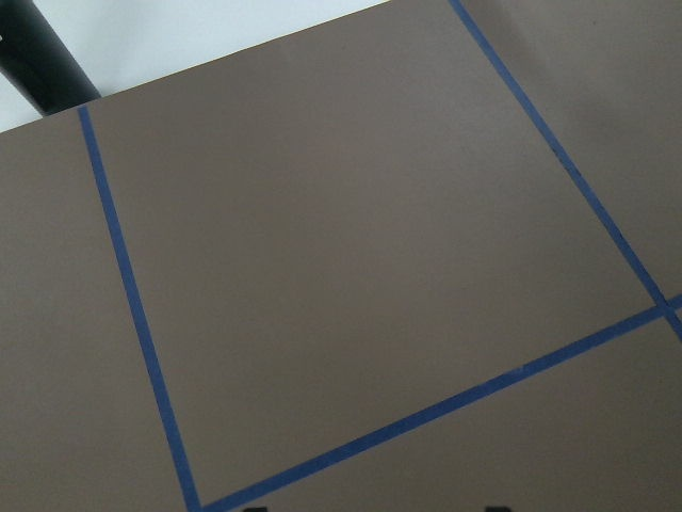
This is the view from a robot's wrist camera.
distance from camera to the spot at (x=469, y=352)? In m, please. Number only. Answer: 0.395
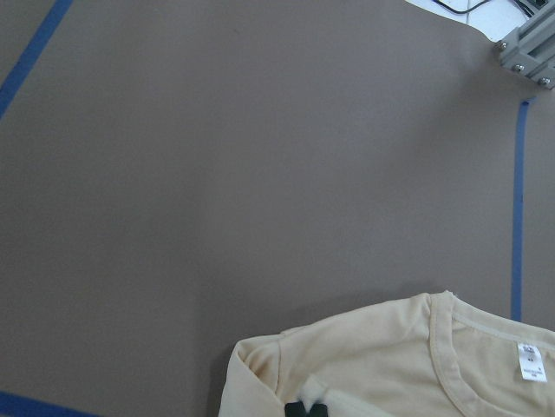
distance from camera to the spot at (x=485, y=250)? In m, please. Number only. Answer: 0.330
